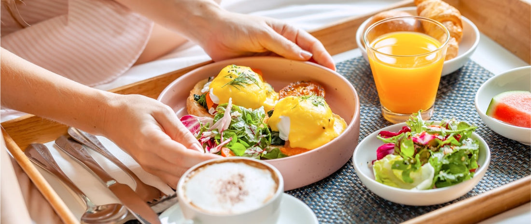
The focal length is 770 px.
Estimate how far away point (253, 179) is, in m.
0.658
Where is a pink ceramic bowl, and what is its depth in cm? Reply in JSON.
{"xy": [280, 79], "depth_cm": 92.4}
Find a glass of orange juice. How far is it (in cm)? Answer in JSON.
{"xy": [407, 64], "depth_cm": 80.8}
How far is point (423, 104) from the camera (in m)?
0.836
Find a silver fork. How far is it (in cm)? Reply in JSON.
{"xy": [100, 148], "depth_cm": 82.9}
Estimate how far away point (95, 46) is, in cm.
104.2
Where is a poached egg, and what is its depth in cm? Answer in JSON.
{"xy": [306, 121], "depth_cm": 76.1}
